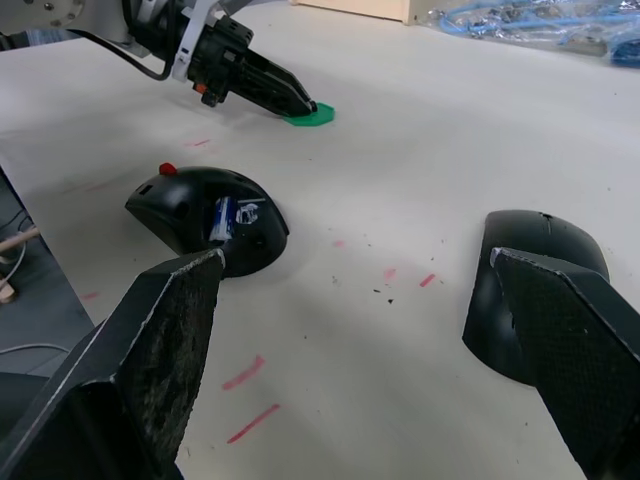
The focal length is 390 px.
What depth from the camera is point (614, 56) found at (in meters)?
0.43

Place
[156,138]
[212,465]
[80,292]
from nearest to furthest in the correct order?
[212,465]
[80,292]
[156,138]

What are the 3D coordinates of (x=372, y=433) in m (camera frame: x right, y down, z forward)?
(0.019, 0.070, 0.137)

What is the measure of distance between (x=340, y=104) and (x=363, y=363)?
0.28m

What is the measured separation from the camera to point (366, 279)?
0.646ft

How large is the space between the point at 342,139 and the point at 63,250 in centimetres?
20.8

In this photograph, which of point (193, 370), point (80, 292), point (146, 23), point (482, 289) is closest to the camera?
point (193, 370)

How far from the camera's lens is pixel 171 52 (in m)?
0.30

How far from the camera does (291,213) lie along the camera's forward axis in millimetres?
242

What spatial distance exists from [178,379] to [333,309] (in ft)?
0.38

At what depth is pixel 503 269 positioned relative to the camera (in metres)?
0.10

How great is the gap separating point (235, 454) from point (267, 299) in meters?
0.07

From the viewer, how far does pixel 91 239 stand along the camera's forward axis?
0.23m

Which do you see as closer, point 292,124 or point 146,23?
point 146,23

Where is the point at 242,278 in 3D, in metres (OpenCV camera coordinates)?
(-0.039, 0.022, 0.201)

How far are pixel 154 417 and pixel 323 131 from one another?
29.0 cm

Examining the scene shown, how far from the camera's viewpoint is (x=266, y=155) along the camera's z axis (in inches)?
11.74

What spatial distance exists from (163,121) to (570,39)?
48.3 cm

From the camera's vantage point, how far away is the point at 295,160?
29.1 cm

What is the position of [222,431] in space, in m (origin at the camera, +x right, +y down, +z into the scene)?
(-0.035, 0.071, 0.140)

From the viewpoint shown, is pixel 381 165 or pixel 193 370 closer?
pixel 193 370

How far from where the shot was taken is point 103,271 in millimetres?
209

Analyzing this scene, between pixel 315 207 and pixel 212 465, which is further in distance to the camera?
pixel 315 207
